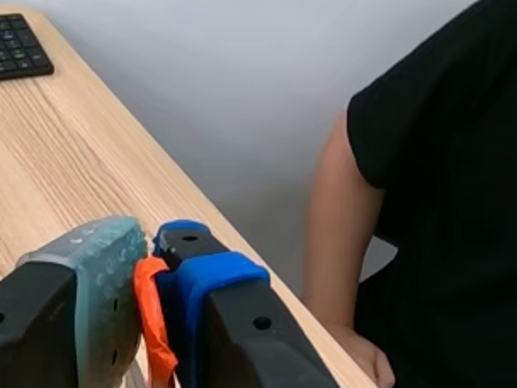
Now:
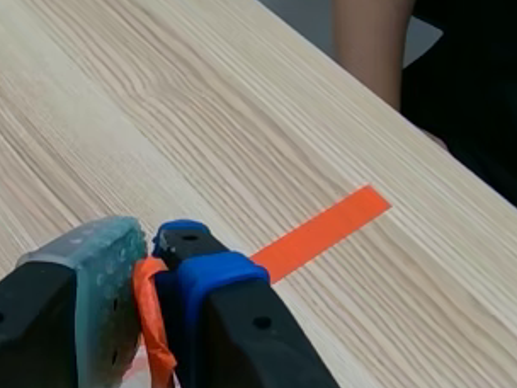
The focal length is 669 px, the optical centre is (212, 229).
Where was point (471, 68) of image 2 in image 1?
[411, 299]
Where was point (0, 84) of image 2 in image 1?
hidden
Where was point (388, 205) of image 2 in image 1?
out of view
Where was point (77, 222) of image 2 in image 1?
out of view
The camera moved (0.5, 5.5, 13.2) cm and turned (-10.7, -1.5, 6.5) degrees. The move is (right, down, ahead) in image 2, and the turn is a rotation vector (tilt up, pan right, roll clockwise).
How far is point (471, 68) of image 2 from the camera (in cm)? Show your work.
Match in image 1: (411, 299)
Lens distortion: small
With the camera's turn undone = (411, 299) rotated by (10.7, 1.5, -6.5) degrees = (430, 150)
Disparity in y = 150 - 68 = 82 px
Pixels from centre = 150 - 229 = -79 px
Depth = (focal length × move down - pixels from centre × move ahead) / disparity = (669 × 5.5 - (-79) × 13.2) / 82 = (3679.5 - (-1042.8)) / 82 = 4722.3 / 82 = 57.6 cm
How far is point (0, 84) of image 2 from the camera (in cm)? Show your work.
Match in image 1: hidden, so can't triangulate
Estimated depth ≈ 41.3 cm
